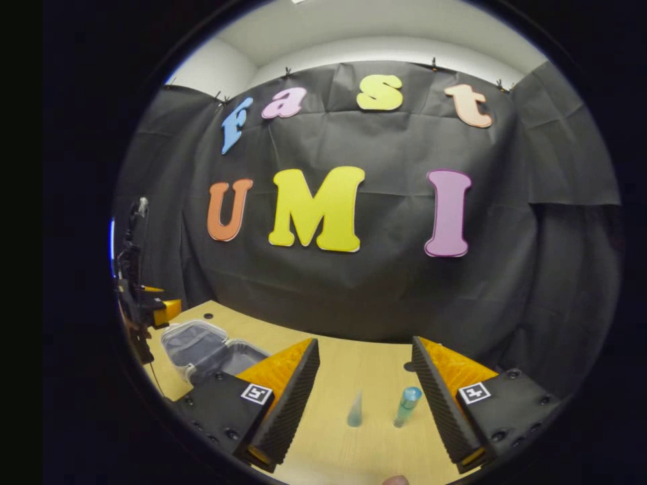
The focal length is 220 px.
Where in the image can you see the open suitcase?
(207, 350)

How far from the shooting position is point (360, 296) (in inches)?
29.95

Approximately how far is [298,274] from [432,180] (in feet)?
2.16

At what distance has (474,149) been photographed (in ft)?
2.00

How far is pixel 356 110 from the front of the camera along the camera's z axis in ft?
2.46

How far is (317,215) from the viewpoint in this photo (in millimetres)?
803

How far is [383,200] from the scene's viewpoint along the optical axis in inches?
28.58

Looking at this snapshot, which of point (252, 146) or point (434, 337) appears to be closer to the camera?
point (434, 337)

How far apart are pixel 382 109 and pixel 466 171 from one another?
1.558 feet

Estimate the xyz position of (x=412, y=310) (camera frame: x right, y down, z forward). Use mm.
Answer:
(332, 302, 715)

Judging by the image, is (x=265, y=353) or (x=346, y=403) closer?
(x=346, y=403)

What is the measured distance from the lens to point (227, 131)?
41.16 inches

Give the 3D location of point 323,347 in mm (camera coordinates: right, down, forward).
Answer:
(-19, 457, 720)

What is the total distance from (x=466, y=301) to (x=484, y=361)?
46.1 centimetres

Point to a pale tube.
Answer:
(355, 409)

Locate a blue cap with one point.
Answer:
[407, 405]

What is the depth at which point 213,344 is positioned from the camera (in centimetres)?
57.9

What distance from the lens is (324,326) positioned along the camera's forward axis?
2.671ft

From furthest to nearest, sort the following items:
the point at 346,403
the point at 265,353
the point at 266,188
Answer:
the point at 266,188
the point at 265,353
the point at 346,403

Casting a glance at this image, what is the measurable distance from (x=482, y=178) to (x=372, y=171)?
0.45m
